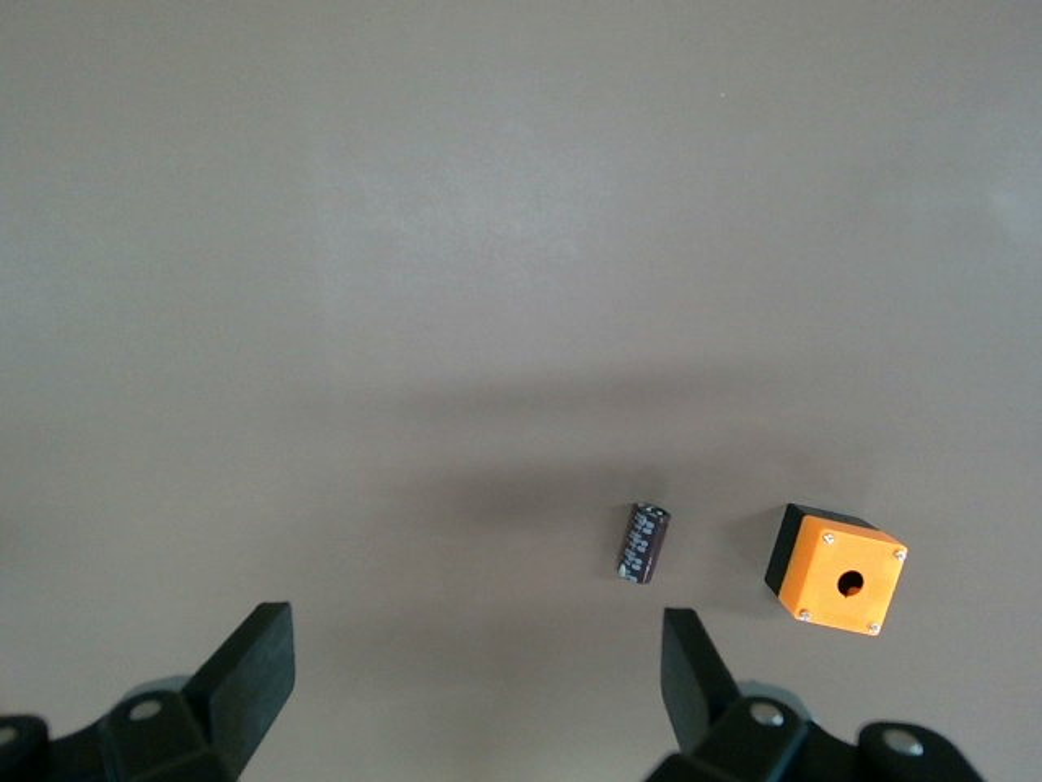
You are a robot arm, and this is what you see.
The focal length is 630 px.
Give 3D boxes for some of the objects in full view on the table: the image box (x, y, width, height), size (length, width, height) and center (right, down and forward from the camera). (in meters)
orange and black box: [765, 503, 142, 132]; [0.084, 0.080, 0.064]; [0.256, 0.141, 0.520] m
black cylindrical capacitor: [617, 502, 54, 81]; [0.066, 0.028, 0.026]; [0.103, 0.127, 0.535] m

